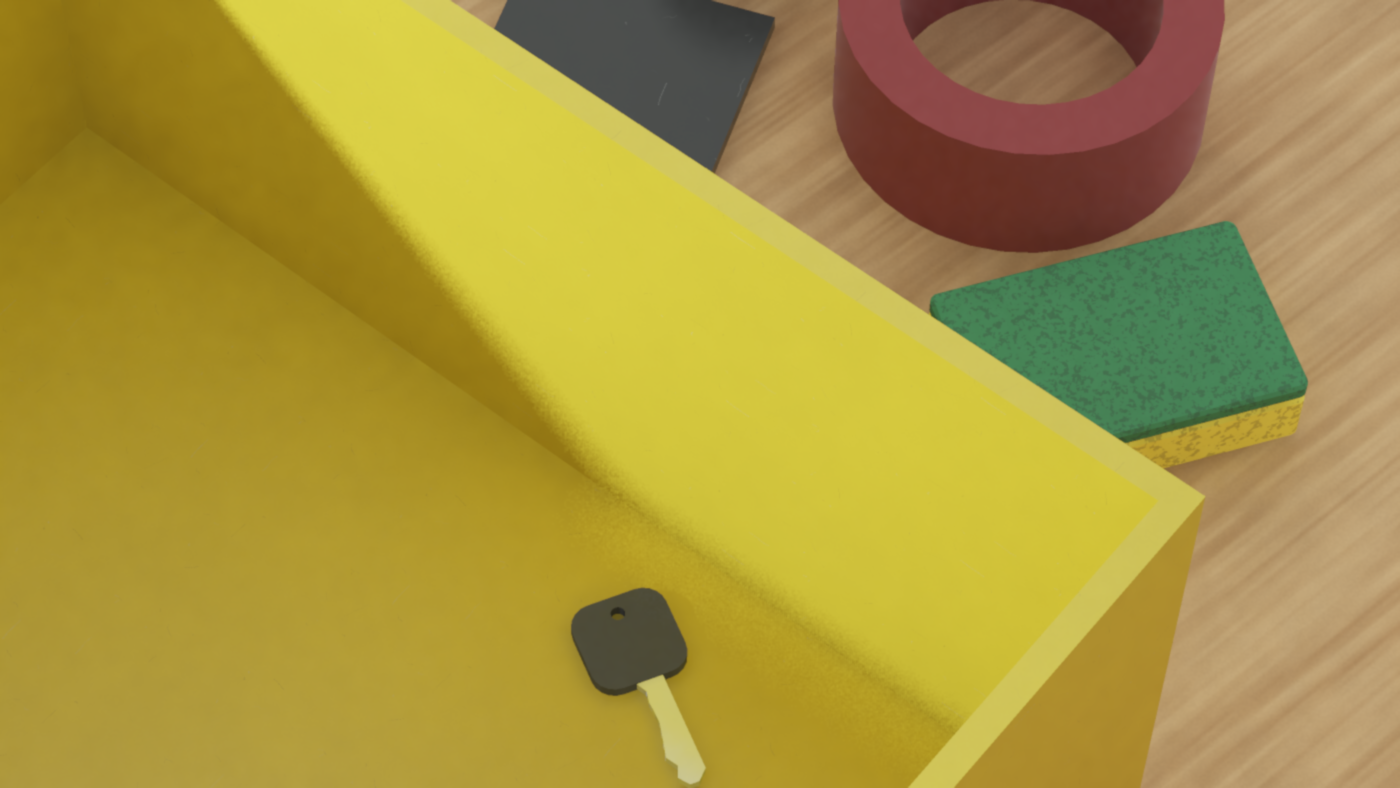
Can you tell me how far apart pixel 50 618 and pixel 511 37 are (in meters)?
0.23

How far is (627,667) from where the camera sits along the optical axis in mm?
1055

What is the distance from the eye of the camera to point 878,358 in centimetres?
93.5

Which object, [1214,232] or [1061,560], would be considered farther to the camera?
[1214,232]

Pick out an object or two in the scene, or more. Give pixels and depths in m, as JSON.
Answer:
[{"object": "key", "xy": [640, 664], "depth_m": 1.056}]

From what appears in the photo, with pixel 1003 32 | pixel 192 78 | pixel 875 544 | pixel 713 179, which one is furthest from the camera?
pixel 1003 32

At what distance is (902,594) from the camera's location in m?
1.01

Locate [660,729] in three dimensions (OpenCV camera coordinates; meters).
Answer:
(-0.011, 0.090, 1.048)

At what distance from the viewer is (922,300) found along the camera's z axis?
1129 millimetres

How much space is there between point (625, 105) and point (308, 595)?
0.19 meters

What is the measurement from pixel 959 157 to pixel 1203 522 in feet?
0.41

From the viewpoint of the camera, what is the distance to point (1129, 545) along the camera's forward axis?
2.912 feet

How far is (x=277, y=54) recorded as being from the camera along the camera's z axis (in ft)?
3.40

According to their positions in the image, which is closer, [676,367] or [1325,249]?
[676,367]

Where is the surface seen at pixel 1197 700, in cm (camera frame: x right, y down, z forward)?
(13.4, 8.3, 105.9)

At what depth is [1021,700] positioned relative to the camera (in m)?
0.87

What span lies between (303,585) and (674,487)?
0.11 meters

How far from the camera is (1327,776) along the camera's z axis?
1.05 metres
